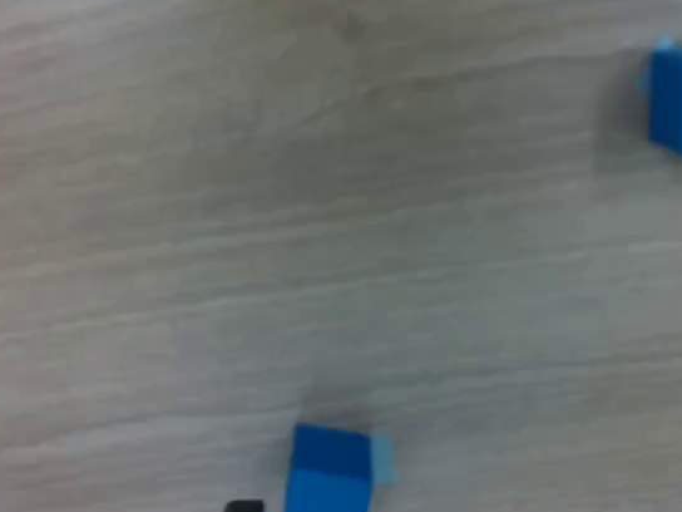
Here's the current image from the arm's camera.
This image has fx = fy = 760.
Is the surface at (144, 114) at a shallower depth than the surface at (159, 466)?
yes
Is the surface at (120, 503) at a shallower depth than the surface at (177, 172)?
no
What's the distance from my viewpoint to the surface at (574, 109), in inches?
Around 8.8in.
